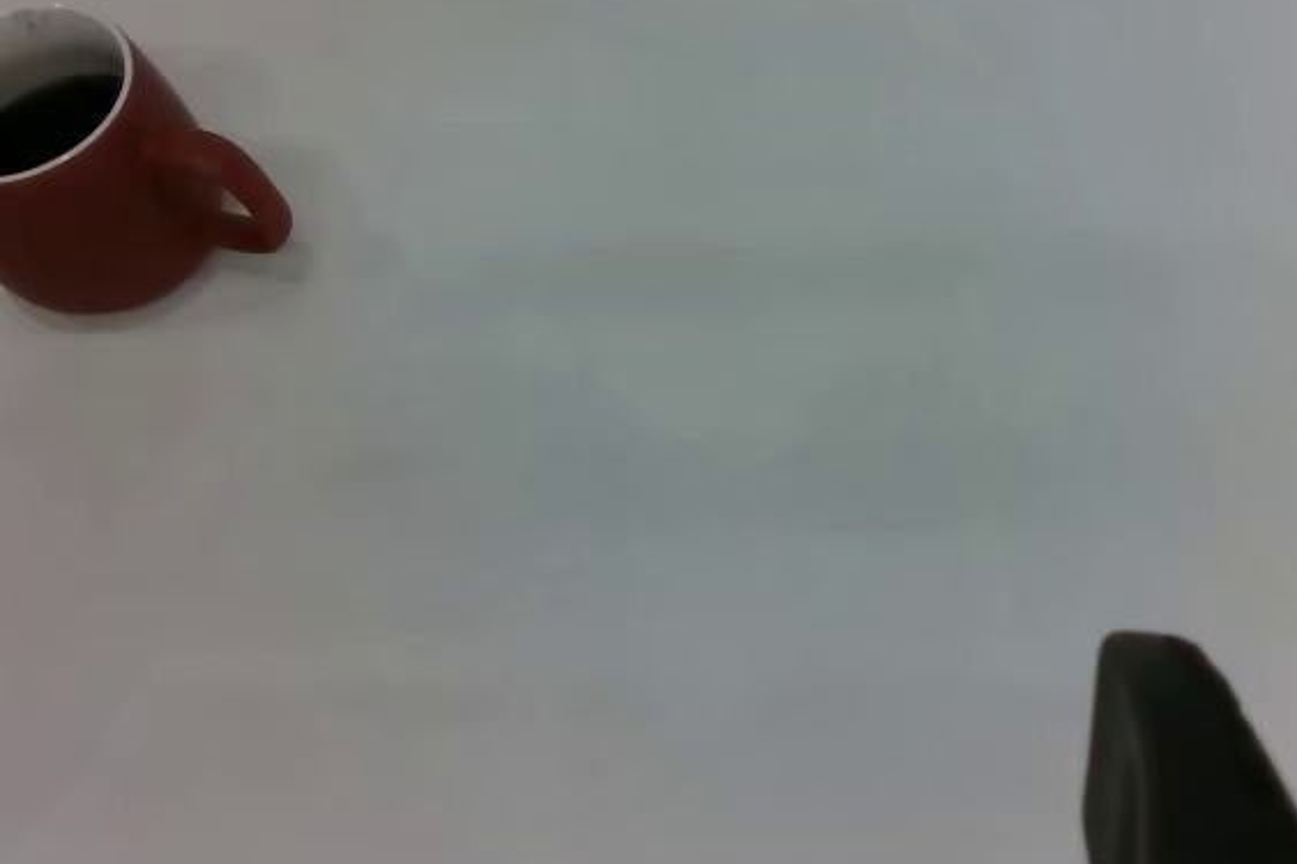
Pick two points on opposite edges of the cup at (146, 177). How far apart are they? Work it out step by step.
Physical size ≈ 9.4 cm
Opposite edges: (146, 56), (146, 305)
Size in pixels = 305 − 56 = 249 px
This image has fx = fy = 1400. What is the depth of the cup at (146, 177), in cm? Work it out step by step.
Distance from the camera = focal length × physical size / size in pixels = 1400 × 9.4 / 249 = 52.9 cm
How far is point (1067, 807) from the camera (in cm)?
45.2
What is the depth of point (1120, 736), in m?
0.11
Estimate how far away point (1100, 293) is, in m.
0.54
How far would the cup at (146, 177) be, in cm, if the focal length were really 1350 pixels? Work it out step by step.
Distance from the camera = focal length × physical size / size in pixels = 1350 × 9.4 / 249 = 51.0 cm
